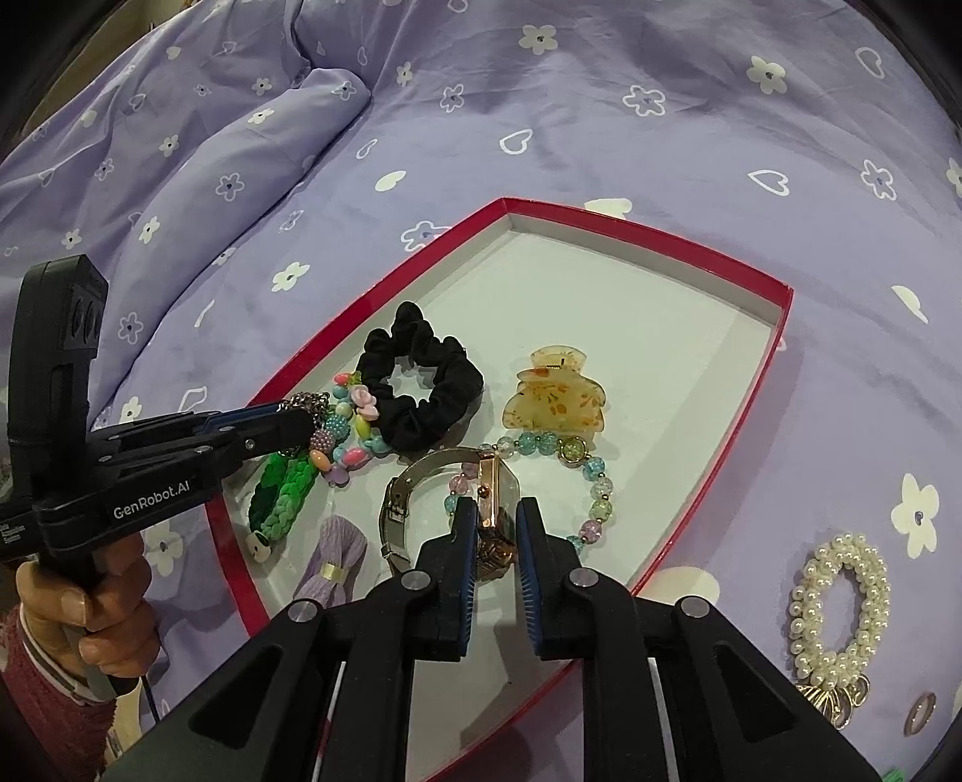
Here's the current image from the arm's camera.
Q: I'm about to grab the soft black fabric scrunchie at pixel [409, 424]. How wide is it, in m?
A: approximately 0.053 m
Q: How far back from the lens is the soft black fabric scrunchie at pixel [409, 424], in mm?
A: approximately 164 mm
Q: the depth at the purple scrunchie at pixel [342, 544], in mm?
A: approximately 138 mm
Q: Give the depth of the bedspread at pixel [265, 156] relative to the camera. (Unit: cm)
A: approximately 38.0 cm
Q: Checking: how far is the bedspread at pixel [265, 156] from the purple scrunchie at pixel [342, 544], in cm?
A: approximately 57.2 cm
